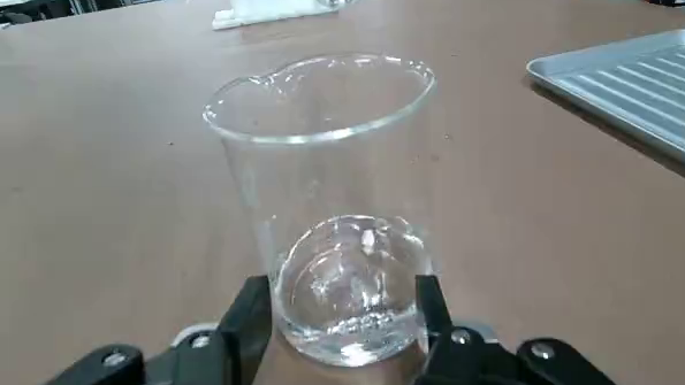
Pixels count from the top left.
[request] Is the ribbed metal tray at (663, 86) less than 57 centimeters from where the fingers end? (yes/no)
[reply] yes
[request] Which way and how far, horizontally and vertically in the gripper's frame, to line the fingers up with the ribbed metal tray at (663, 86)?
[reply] right by 23.3 centimeters, then up by 6.9 centimeters
